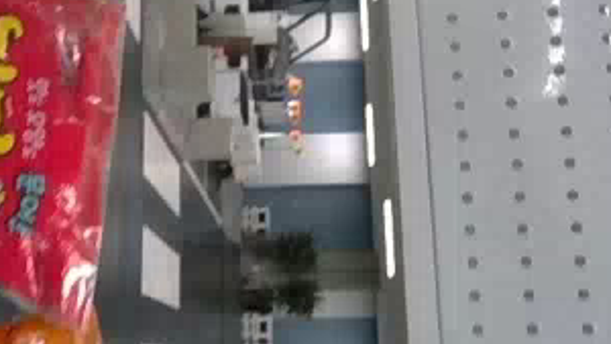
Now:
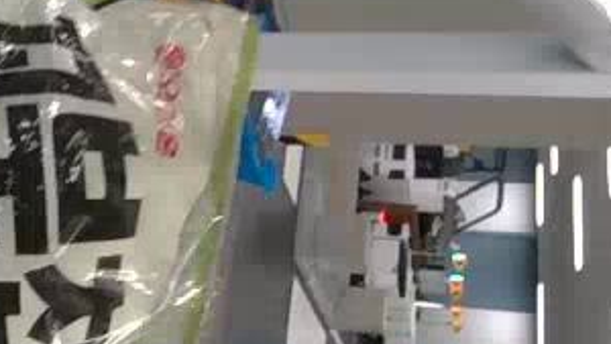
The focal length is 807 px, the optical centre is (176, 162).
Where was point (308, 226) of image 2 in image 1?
[153, 63]
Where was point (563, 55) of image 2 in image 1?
out of view
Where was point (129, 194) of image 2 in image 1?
out of view
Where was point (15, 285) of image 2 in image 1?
out of view
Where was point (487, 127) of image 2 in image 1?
out of view
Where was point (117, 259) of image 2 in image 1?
out of view
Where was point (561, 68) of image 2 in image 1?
out of view
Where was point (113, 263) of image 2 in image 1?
out of view
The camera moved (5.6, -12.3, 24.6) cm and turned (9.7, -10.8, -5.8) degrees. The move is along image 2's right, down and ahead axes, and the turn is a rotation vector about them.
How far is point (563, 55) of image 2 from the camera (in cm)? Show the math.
Match in image 1: out of view, so can't triangulate
Estimated depth: about 24.5 cm
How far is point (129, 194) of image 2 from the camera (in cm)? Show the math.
Match in image 1: out of view, so can't triangulate
Estimated depth: about 22.4 cm
